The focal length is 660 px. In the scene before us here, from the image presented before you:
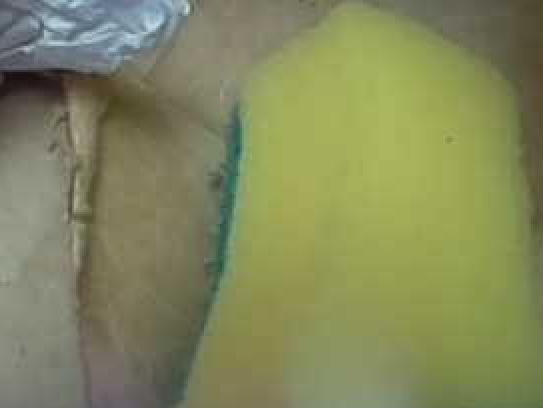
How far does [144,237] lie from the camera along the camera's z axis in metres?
0.090

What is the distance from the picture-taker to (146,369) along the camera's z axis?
8.7 cm

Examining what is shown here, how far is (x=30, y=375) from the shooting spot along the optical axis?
0.084 m

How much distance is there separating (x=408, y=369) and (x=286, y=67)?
46 mm

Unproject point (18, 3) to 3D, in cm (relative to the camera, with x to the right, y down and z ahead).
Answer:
(-2.6, -2.1, 6.6)

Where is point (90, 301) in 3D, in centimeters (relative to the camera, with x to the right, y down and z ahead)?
(-2.4, 1.3, 8.7)

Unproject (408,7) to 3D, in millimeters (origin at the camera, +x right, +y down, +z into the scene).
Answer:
(21, -30, 106)

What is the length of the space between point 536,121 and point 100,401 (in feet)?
0.241

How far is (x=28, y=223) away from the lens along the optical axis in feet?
0.281

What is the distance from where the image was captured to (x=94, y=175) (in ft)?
0.290

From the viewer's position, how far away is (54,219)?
87 millimetres

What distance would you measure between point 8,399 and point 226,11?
64 mm

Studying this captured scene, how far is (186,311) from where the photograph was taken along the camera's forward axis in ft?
0.296

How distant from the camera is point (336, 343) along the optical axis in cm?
8.5

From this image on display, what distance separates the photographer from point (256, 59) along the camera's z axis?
0.101 meters
